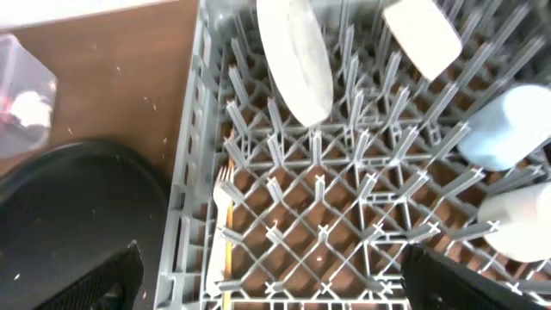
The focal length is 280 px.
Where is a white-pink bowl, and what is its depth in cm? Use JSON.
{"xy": [523, 226], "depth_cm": 26.0}
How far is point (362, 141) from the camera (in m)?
0.332
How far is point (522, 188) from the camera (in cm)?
30.6
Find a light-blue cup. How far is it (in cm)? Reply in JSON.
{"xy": [508, 125], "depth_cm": 28.5}
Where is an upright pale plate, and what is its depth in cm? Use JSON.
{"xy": [297, 55], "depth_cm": 28.3}
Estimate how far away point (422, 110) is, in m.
0.408
